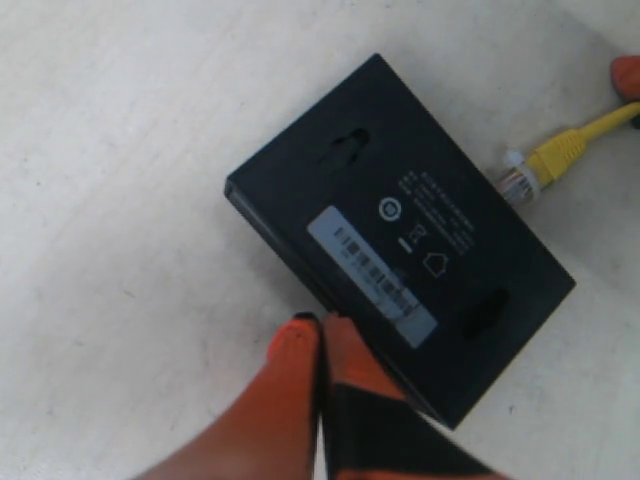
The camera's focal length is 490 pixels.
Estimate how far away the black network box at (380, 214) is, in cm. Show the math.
True size: about 8.2 cm
Opposite edges: (298, 120), (508, 363)
Size in pixels = sqrt((508 - 298)^2 + (363 - 120)^2) = 321 px
Depth = focal length * true size / size in pixels = 490 * 8.2 / 321 = 12.5 cm
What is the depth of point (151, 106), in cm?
14.6
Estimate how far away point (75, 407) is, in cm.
13.1
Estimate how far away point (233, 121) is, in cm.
15.1
